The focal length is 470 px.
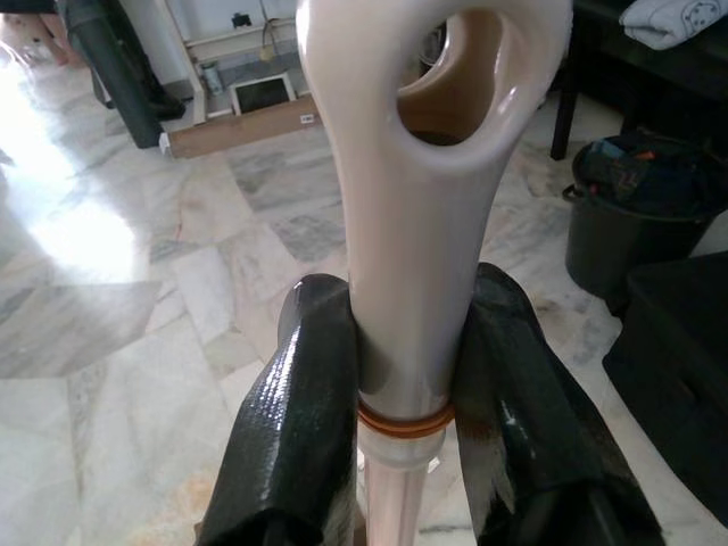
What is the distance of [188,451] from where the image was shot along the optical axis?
906 mm

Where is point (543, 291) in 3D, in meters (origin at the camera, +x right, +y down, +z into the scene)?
(0.399, 0.049, 1.069)

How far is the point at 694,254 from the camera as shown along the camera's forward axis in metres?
1.11

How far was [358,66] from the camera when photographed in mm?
77

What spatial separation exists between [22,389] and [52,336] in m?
0.15

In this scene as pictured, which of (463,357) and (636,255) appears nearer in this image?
(463,357)

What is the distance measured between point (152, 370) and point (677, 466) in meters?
1.06

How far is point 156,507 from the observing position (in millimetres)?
838

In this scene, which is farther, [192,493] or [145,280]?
[145,280]

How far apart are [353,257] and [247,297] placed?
114.2cm

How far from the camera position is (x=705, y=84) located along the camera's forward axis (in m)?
0.91

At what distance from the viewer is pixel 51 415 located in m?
1.00

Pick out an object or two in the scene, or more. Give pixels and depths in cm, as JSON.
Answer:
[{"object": "broom handle", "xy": [422, 228], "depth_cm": 6.4}]

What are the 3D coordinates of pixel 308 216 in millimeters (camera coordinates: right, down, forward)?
(-181, -159, 1368)

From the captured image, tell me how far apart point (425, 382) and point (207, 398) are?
99.5cm

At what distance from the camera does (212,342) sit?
1.09 m

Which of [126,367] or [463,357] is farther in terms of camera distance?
[126,367]

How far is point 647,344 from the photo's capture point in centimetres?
79.0
